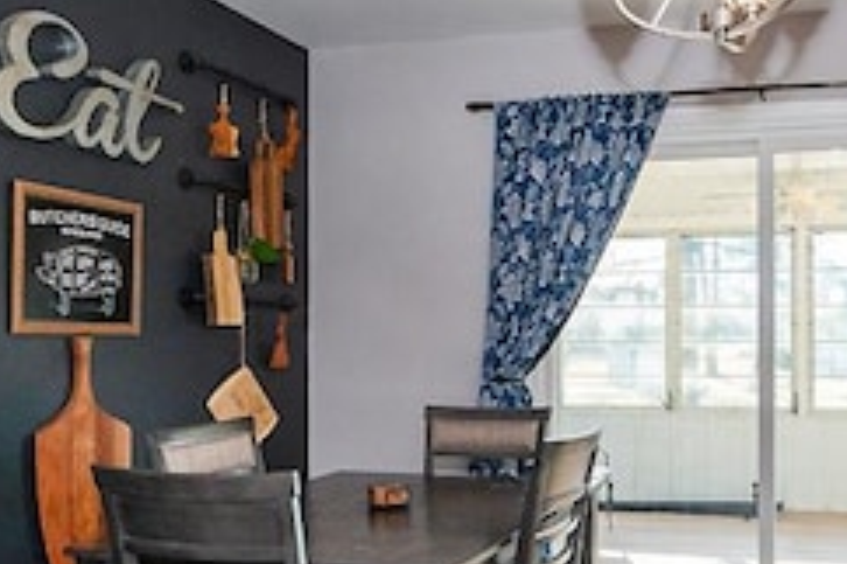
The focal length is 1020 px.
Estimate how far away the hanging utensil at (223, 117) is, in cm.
370.7
